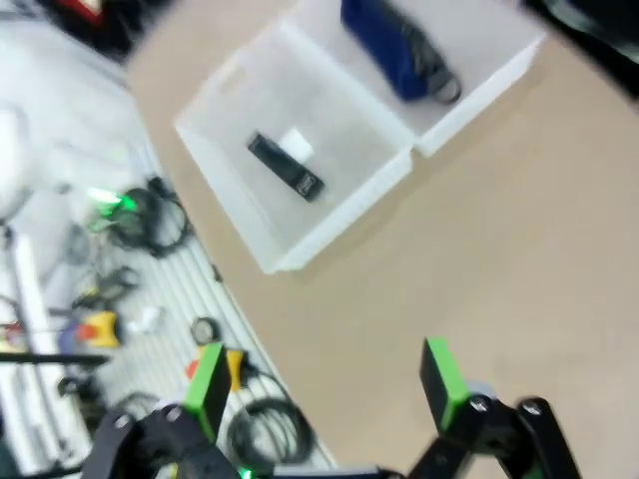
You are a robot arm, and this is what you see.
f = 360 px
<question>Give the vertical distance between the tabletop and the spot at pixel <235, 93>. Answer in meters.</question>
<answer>0.033 m</answer>
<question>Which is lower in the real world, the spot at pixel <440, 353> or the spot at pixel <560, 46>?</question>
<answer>the spot at pixel <560, 46></answer>
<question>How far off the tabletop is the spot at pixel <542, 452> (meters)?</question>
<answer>0.317 m</answer>
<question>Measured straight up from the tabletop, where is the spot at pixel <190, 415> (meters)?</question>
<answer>0.336 m</answer>
